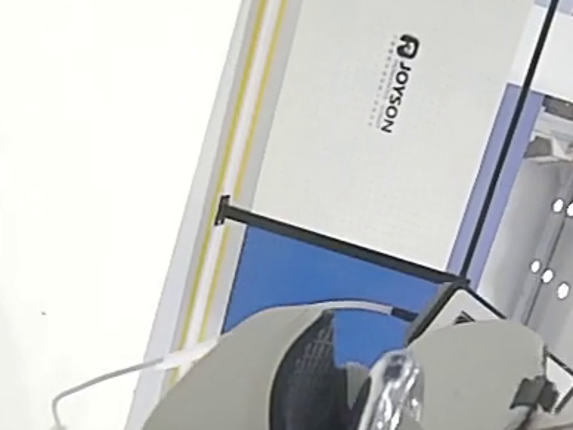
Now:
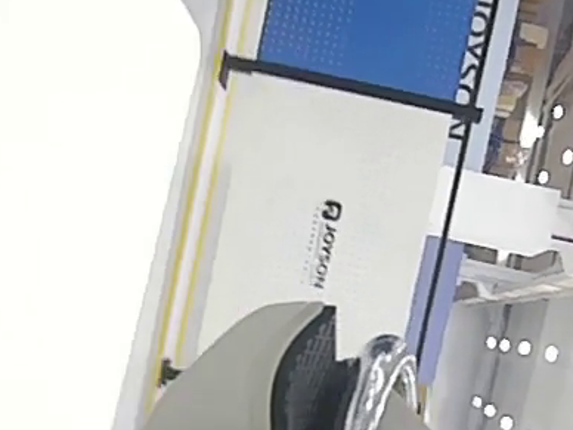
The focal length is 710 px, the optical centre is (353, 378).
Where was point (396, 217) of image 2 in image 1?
[476, 60]
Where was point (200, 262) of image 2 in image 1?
[263, 94]
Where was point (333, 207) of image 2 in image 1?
[409, 43]
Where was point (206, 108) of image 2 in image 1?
out of view
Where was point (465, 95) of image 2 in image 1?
out of view
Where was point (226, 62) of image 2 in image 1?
out of view
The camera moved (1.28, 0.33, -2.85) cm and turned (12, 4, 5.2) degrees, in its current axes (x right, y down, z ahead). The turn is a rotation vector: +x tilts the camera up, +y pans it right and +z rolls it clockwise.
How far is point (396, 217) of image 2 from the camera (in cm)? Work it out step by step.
In image 1: (476, 60)
Lens distortion: small
Corrected for the turn = (476, 60) rotated by (-12, -4, -5.2) degrees = (398, 220)
Disparity in y = 220 − 217 = 3 px, too small to triangulate
Depth ≈ 319.6 cm
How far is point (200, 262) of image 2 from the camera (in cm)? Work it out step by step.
In image 1: (263, 94)
Lens distortion: small
Corrected for the turn = (263, 94) rotated by (-12, -4, -5.2) degrees = (201, 264)
Disparity in y = 264 − 262 = 2 px, too small to triangulate
Depth ≈ 328.7 cm
